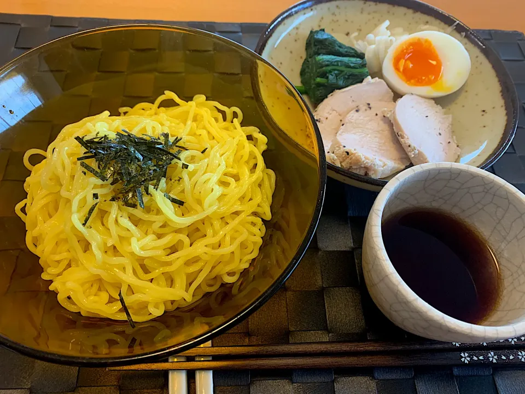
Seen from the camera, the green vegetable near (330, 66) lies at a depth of 32 centimeters.
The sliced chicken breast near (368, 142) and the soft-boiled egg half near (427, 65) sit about 7 centimeters from each other.
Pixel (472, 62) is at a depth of 34 centimeters.
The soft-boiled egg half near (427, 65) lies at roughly 33 centimeters from the camera.
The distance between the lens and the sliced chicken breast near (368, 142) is 30 centimeters.
